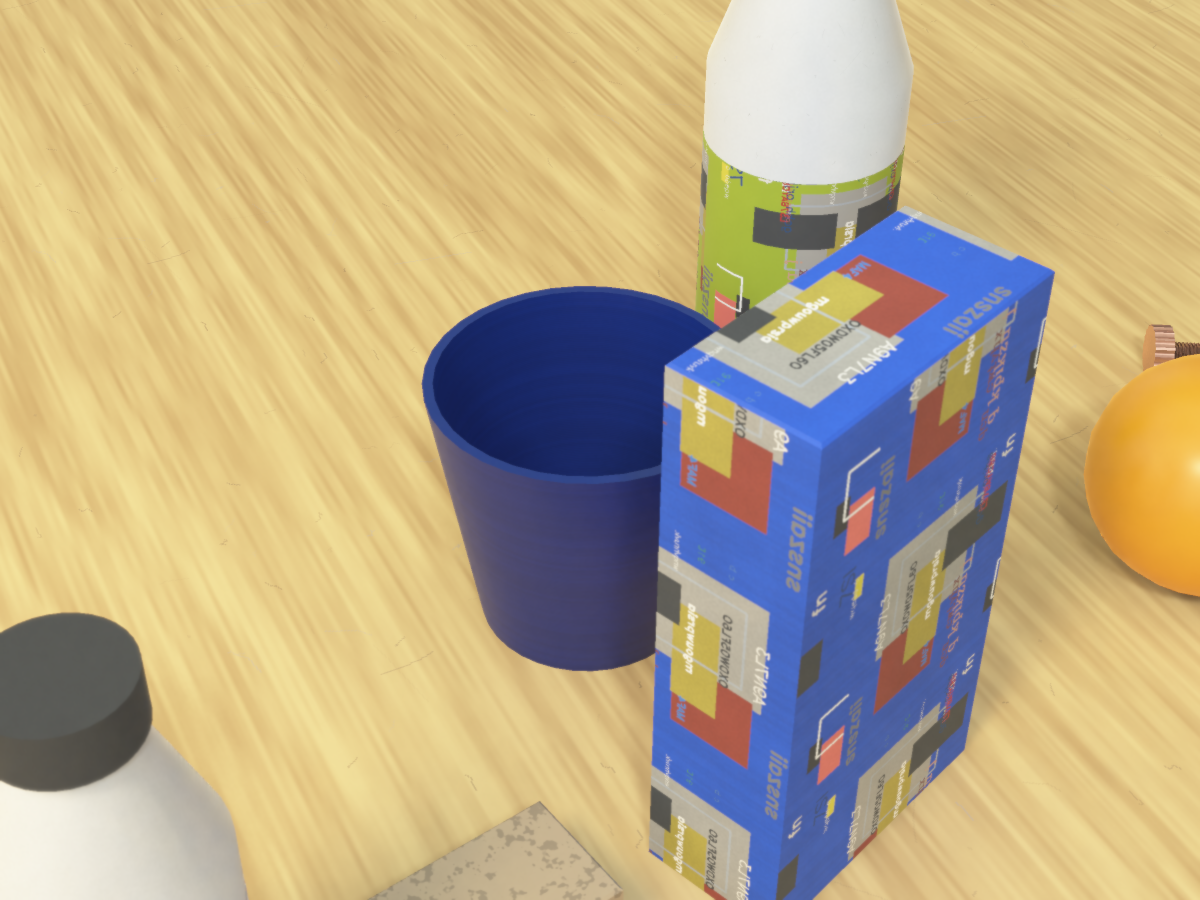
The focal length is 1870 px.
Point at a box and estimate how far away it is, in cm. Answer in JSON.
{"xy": [833, 550], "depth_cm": 39.5}
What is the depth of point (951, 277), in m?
0.42
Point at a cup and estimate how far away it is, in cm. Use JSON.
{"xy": [565, 418], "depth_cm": 56.8}
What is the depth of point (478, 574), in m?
0.54
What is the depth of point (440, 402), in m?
0.52
